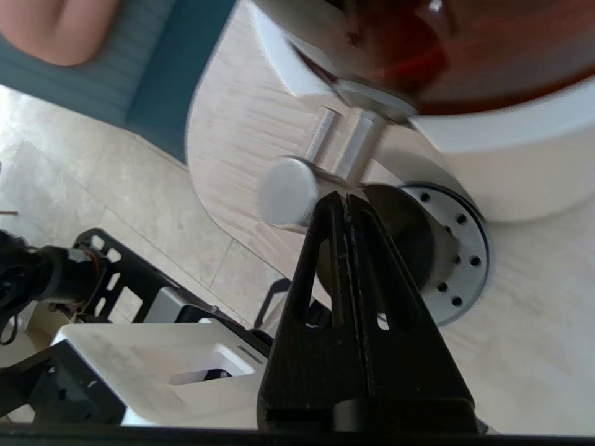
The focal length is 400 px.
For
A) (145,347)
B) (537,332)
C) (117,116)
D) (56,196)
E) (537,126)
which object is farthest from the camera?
(56,196)

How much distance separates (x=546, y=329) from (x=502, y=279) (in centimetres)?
4.8

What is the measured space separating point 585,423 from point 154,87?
109.8 cm

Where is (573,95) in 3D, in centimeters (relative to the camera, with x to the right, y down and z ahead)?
(8.3, -3.9, 11.7)

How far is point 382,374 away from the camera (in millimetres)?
69

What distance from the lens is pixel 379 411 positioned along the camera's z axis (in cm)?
6.4

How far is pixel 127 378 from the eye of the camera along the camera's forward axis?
331 millimetres

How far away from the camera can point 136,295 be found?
0.63 metres

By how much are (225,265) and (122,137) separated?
2.965ft

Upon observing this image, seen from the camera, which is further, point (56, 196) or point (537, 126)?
point (56, 196)

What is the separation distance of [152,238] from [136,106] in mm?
777

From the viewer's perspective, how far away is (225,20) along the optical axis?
943mm

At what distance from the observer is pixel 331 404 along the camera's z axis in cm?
6.5

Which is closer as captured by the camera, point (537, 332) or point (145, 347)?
point (537, 332)

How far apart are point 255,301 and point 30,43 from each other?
96.9cm

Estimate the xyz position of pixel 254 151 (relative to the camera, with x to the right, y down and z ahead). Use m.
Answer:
(-0.050, -0.084, 0.473)

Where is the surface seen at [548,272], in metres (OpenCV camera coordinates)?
(0.197, 0.039, 0.306)

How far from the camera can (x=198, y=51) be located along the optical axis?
98.0 cm

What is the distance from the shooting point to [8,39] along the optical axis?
0.86 meters

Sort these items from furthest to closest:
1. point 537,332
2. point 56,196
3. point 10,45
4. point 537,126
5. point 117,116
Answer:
point 56,196 → point 117,116 → point 10,45 → point 537,332 → point 537,126

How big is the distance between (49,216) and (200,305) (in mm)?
2006

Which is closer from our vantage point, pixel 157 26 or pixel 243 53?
pixel 243 53

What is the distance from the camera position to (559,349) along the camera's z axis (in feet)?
0.98
